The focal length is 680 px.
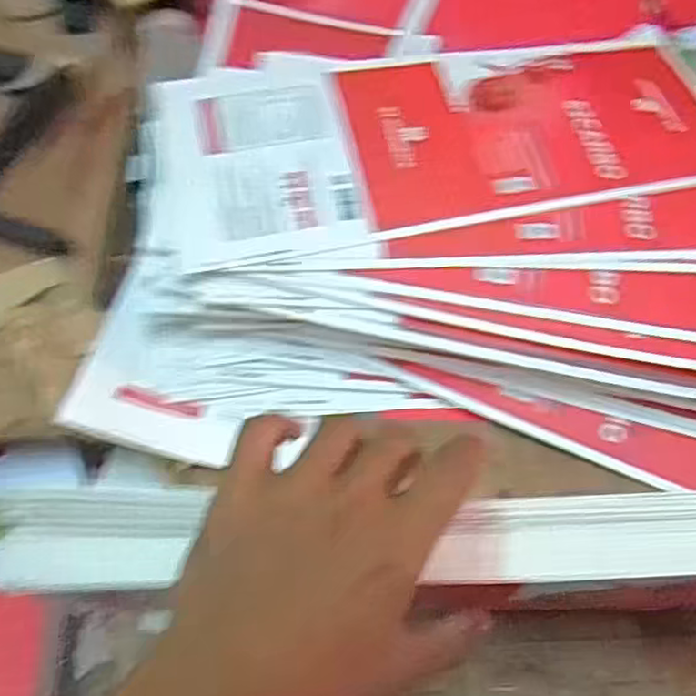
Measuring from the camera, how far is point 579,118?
18.94 inches

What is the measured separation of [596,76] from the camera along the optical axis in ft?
1.67

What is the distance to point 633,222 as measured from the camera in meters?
0.43

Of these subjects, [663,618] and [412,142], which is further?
[412,142]

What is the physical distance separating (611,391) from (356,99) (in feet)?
0.88

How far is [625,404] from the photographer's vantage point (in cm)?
42.1

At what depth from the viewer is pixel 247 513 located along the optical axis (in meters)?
0.24

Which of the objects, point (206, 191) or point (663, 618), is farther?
point (206, 191)

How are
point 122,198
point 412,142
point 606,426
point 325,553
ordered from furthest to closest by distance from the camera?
1. point 122,198
2. point 412,142
3. point 606,426
4. point 325,553

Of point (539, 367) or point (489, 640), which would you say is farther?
point (539, 367)

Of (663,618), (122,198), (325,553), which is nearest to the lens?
(325,553)

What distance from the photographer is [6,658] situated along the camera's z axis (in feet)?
1.31

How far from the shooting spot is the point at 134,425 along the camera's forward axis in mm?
438

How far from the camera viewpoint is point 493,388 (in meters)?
0.44

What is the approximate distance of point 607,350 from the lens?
415 millimetres

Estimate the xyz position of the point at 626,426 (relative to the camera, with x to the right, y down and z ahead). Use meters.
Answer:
(0.180, 0.051, 0.423)

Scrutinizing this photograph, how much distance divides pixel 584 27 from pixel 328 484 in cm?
55.2

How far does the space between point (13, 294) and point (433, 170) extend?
0.973 feet

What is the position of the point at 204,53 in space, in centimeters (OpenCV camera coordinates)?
(-11.0, -22.9, 57.3)

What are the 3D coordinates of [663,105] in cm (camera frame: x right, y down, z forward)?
(22.9, -17.4, 49.2)

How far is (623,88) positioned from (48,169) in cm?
43.1

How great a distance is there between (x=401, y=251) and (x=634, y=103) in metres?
0.22

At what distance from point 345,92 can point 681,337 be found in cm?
28.4
